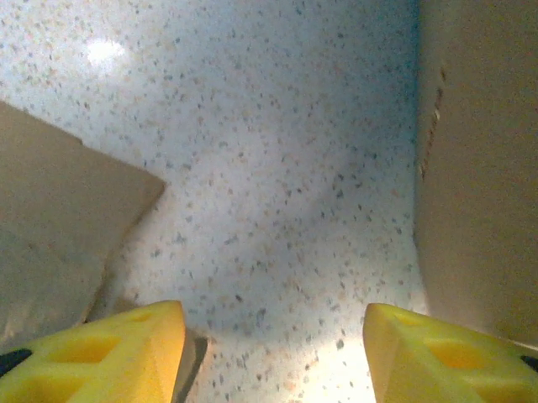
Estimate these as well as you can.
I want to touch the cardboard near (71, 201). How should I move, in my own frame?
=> 9.0 cm to the left, 0.7 cm up and 5.9 cm forward
